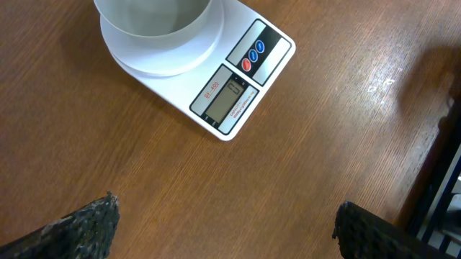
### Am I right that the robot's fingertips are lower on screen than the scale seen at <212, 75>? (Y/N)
Y

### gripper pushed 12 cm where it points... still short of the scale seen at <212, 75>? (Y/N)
Y

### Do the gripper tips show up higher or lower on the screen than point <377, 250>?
higher

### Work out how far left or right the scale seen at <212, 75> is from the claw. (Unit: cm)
left: 2

